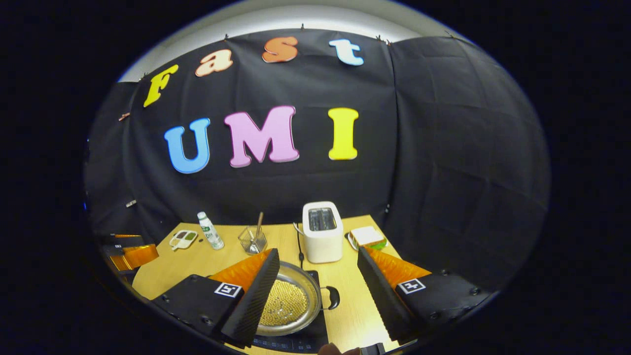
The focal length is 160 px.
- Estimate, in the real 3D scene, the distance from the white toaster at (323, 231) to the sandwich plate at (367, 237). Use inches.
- Approx. 8.4 inches
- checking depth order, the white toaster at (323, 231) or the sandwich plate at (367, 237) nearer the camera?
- The white toaster
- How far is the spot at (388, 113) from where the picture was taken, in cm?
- Approx. 80.9 centimetres
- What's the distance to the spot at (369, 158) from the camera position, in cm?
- Approx. 88.2 centimetres
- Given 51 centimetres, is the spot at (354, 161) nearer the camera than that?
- No
